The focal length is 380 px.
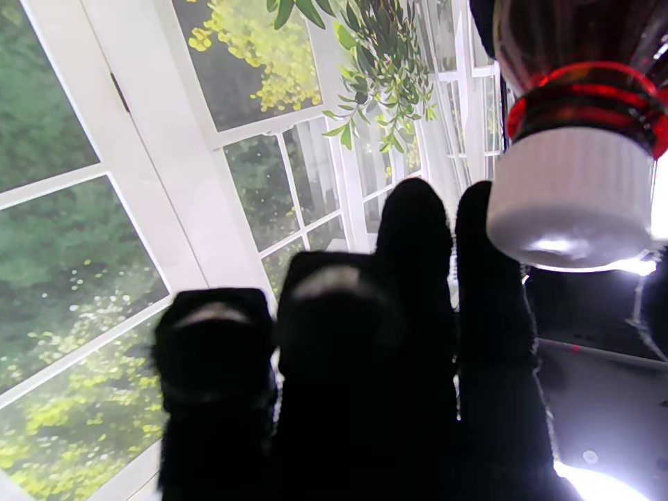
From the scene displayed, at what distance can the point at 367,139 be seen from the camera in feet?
2.40

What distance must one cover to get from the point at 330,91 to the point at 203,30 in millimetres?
224

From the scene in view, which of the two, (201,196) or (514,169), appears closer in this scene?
(514,169)

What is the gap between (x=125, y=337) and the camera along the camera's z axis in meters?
0.47

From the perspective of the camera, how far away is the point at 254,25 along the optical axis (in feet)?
1.65

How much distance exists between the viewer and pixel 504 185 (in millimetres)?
73

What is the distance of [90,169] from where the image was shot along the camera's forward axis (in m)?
0.41

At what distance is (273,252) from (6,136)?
1.099 ft

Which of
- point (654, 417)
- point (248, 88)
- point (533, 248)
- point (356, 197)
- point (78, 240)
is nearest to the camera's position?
point (533, 248)

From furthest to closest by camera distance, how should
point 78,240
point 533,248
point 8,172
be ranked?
point 78,240 > point 8,172 > point 533,248

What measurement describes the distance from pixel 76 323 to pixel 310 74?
446 mm

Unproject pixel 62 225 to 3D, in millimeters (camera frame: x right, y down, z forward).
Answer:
(-263, -25, 407)

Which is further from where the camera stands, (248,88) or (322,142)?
(322,142)

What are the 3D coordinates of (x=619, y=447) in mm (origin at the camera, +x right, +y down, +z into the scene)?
(1680, 1168, 2039)

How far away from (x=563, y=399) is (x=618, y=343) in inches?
21.48

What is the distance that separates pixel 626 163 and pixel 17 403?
0.53 meters

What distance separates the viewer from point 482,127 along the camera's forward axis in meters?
1.14

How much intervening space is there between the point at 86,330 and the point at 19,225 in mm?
125

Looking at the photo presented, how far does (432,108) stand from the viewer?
898 millimetres

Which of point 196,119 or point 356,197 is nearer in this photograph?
point 196,119

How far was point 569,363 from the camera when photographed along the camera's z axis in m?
2.41

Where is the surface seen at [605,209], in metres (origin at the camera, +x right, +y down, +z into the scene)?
(0.048, -0.007, 0.061)

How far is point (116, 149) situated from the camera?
0.43 m
